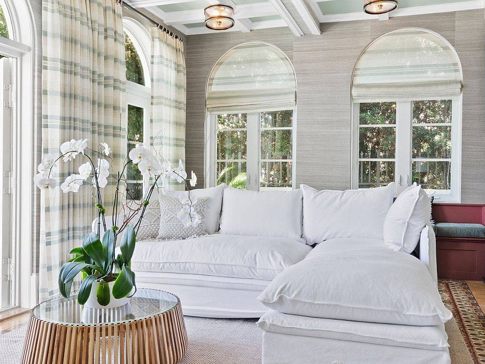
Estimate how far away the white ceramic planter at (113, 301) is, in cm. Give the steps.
Edge pixels: (85, 302), (128, 302)
Real size ~ 20.8 cm
Apparent size = 128 - 85 = 43 px
Focal length ~ 460 px
Depth = focal length * real size / apparent size = 460 * 20.8 / 43 = 222.5 cm
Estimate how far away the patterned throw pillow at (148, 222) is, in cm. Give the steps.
Edge pixels: (152, 200), (146, 240)
Real size ~ 32.2 cm
Apparent size = sqrt((152 - 146)**2 + (240 - 200)**2) = 40 px
Depth = focal length * real size / apparent size = 460 * 32.2 / 40 = 370.3 cm
